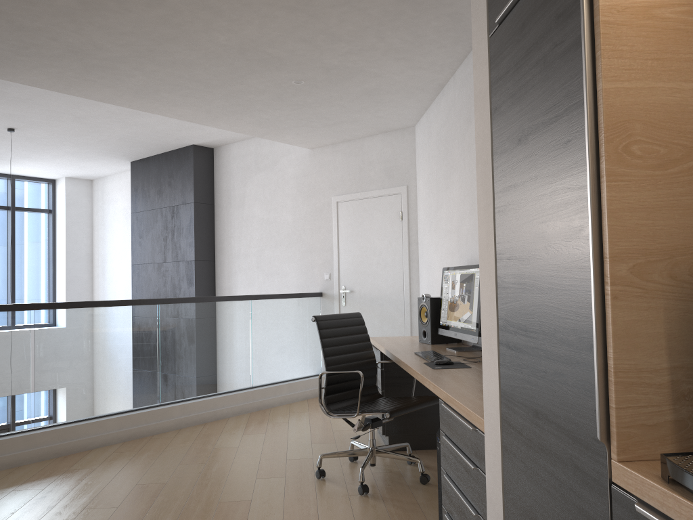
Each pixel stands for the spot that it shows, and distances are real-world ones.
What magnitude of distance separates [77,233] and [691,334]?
998cm

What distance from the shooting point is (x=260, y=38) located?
3.68 meters

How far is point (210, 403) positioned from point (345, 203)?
2464 millimetres

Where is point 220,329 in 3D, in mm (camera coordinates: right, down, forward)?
(-1159, 640, 5539)

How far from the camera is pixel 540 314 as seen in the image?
56.4 inches

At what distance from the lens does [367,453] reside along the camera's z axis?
146 inches

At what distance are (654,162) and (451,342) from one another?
320 cm

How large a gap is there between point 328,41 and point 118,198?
665 cm

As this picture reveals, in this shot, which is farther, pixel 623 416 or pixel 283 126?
pixel 283 126

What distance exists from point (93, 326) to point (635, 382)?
430 cm

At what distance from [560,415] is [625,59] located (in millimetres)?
754

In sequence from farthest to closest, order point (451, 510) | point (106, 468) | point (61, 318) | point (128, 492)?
1. point (61, 318)
2. point (106, 468)
3. point (128, 492)
4. point (451, 510)

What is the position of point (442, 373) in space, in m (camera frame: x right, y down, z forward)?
(0.46, 0.54, 2.87)

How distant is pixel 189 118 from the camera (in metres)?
5.37

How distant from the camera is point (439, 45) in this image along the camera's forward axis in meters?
3.84

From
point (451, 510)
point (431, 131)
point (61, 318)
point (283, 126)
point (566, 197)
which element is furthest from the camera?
point (283, 126)

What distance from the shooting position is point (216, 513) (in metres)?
3.15

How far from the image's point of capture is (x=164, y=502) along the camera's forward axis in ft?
10.9

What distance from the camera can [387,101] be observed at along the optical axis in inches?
197

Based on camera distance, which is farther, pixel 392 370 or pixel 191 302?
pixel 191 302

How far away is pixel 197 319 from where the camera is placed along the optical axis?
534 cm

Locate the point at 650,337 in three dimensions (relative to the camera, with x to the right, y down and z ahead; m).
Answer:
(0.57, 0.14, 1.12)

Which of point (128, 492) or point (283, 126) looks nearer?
point (128, 492)
